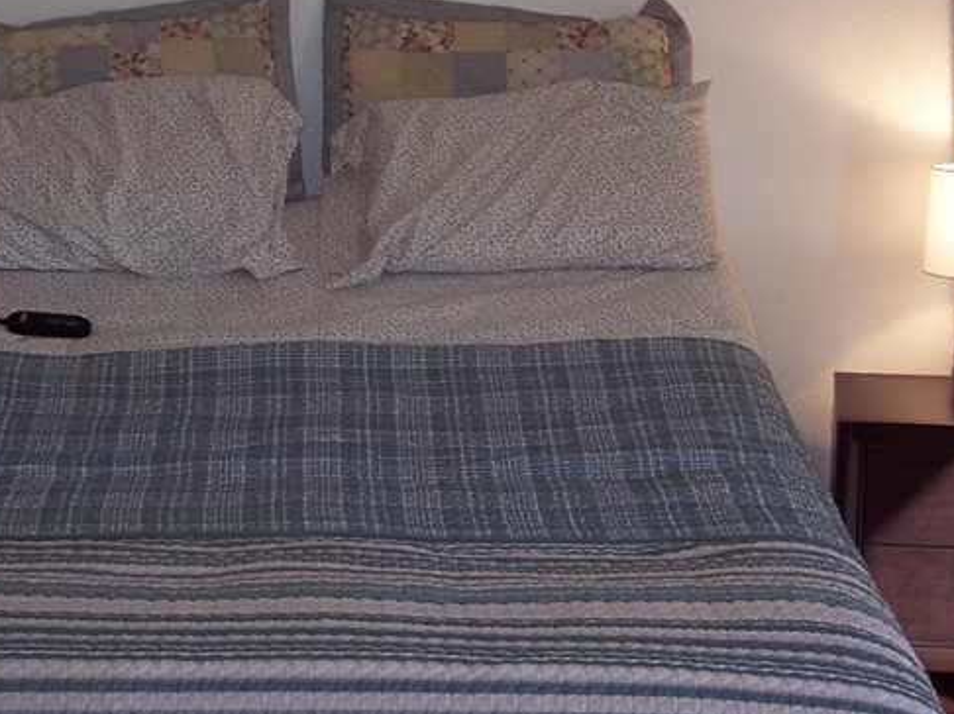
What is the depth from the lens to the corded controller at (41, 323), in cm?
400.9
